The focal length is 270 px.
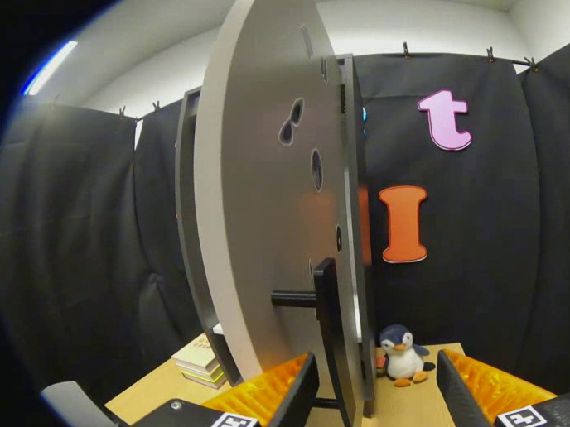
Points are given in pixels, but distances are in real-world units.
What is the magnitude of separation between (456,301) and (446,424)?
0.582 metres

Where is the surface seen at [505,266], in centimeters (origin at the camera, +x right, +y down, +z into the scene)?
(81.3, 21.4, 75.1)

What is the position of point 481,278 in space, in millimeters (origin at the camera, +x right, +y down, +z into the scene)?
(722, 273, 790)

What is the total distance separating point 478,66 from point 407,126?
0.507 m

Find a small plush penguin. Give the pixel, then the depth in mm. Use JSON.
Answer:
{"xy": [403, 355], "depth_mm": 634}

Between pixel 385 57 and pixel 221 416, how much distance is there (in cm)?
129.4

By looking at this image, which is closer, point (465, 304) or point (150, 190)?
point (465, 304)

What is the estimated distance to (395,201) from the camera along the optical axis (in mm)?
927

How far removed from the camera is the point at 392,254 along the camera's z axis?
93.2 centimetres

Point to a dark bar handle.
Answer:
(330, 333)

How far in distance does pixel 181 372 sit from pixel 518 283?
137.7 cm

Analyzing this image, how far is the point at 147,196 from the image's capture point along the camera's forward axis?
1.341 m

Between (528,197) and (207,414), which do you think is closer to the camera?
(207,414)

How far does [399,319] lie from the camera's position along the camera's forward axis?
913 mm

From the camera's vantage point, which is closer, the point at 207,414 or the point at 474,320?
the point at 207,414

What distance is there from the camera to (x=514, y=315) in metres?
0.712

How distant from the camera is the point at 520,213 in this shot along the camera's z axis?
2.407 feet

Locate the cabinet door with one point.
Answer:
[269, 208]

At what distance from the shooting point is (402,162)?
917 millimetres

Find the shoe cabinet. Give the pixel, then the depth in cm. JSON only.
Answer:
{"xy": [190, 208], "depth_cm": 62.4}

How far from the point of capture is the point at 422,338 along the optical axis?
873mm
